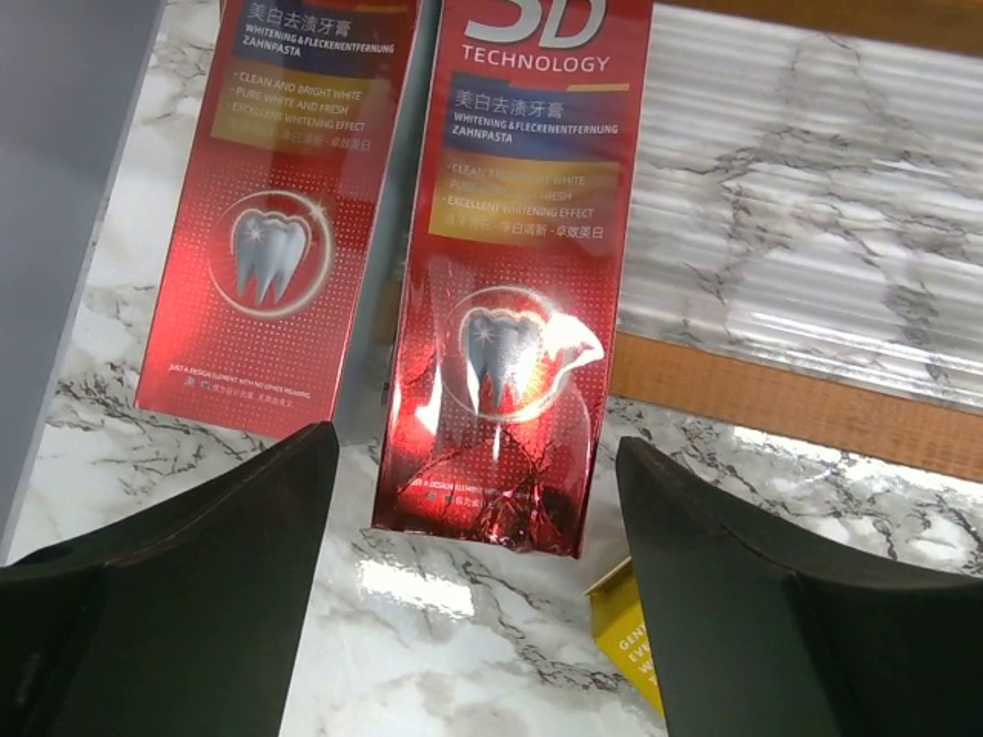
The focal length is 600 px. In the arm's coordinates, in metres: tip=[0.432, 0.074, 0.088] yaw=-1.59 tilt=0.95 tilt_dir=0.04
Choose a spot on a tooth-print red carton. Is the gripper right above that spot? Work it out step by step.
Tooth-print red carton: pixel (524, 191)
Going straight down, the gripper lands at: (471, 450)
Gap right in the picture ≈ 0.014 m
Gap up in the picture ≈ 0.067 m
Picture right, in the arm's axes = (cos(yaw), sin(yaw)) = (cos(-1.59), sin(-1.59)) = (-0.019, -1.000)
Picture up, in the arm's axes = (-sin(yaw), cos(yaw)) = (1.000, -0.019)
Move = gap right × picture right + gap up × picture up = 0.014 × (-0.019, -1.000) + 0.067 × (1.000, -0.019) = (0.067, -0.015) m
Goal = tip + move = (0.432, 0.074) + (0.067, -0.015) = (0.499, 0.059) m
Distance to move = √(0.067² + (-0.015)²) = 0.069 m
Lined up (within 0.02 m)? 0.069 ≥ 0.02, so no
